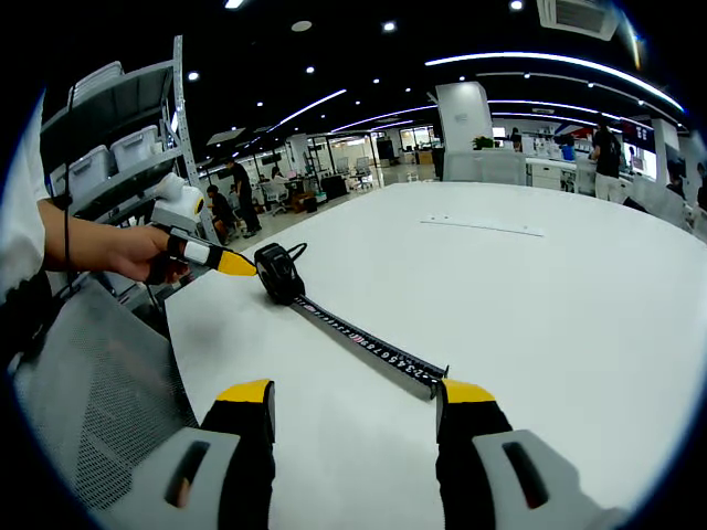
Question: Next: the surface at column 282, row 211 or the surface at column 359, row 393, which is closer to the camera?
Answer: surface at column 359, row 393

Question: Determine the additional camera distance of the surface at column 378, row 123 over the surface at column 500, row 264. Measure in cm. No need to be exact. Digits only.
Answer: 477

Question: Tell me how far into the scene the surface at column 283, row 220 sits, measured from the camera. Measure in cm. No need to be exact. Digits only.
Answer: 423

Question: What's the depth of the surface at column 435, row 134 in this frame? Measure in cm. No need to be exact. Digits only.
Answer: 479

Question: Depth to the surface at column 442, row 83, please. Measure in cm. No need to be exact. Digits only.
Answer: 382

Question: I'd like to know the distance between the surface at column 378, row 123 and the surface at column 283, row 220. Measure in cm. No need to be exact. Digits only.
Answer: 354

